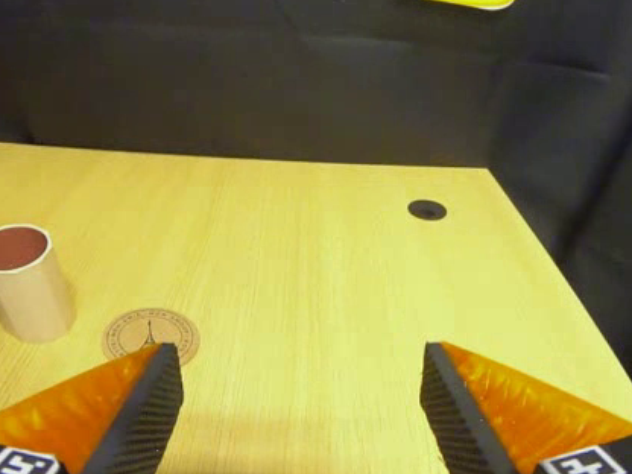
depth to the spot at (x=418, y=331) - 433mm
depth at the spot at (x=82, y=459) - 89mm
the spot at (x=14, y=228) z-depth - 370mm
